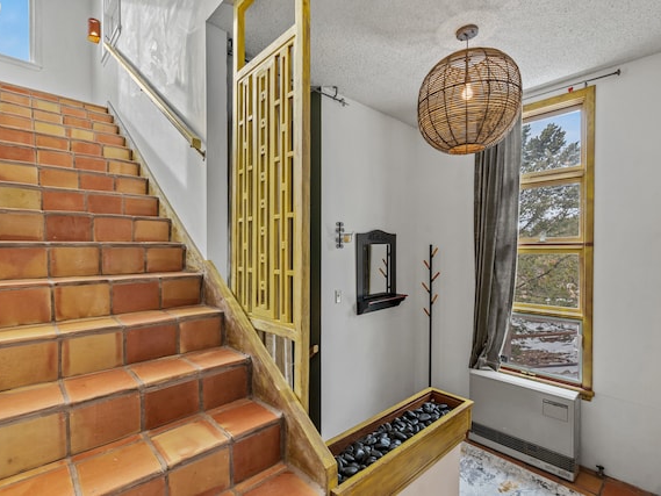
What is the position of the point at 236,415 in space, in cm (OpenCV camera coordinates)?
(-39, 69, 143)

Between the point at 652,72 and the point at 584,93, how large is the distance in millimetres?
377

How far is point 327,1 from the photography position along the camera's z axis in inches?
76.3

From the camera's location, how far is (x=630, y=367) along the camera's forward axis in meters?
2.55

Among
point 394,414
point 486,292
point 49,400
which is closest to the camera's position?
point 49,400

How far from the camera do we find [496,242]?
10.3 feet

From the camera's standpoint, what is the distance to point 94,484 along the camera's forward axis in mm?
1008

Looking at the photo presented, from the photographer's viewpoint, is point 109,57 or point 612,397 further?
point 109,57

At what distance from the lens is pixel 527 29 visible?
86.6 inches

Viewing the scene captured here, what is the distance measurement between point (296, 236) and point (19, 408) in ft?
3.57

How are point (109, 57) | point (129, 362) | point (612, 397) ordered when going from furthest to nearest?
point (109, 57) → point (612, 397) → point (129, 362)

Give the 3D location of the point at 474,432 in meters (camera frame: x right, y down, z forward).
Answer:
(1.24, 1.59, 3.07)

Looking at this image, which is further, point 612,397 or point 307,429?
point 612,397

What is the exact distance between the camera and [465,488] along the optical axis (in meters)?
2.49

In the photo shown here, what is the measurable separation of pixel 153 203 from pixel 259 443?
1853 mm

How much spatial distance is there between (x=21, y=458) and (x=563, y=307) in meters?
3.39

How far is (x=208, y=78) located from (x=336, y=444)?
6.69ft

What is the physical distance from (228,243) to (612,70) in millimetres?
3003

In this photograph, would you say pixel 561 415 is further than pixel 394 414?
Yes

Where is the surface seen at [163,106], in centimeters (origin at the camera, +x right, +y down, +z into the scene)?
(-107, -90, 219)

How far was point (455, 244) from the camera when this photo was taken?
3.50 metres

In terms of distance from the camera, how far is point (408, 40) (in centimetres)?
228

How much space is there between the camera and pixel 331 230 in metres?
2.93
